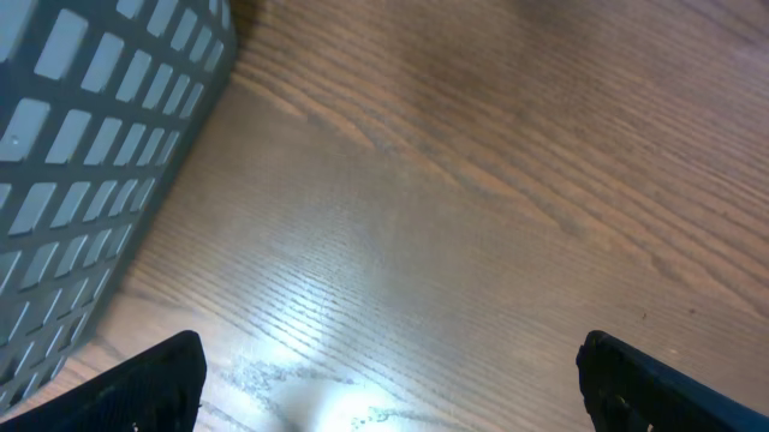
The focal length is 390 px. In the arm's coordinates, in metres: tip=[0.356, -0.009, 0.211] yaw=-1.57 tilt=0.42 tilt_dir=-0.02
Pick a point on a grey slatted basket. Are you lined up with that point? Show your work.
Grey slatted basket: pixel (115, 65)
Where the gripper would land: (383, 249)
Offset right in the image ~ -0.124 m
Offset up in the image ~ 0.098 m
Image right, in the arm's axes = (cos(yaw), sin(yaw)) = (cos(-1.57), sin(-1.57)) = (0.001, -1.000)
Image up, in the arm's axes = (-sin(yaw), cos(yaw)) = (1.000, 0.001)
Move = offset right * image right + offset up * image up = -0.124 * (0.001, -1.000) + 0.098 * (1.000, 0.001) = (0.098, 0.124) m
Target = tip + move = (0.356, -0.009) + (0.098, 0.124) = (0.454, 0.115) m
Distance to move = sqrt(0.098**2 + 0.124**2) = 0.158 m
Lined up (within 0.02 m)? 0.158 >= 0.02, so no
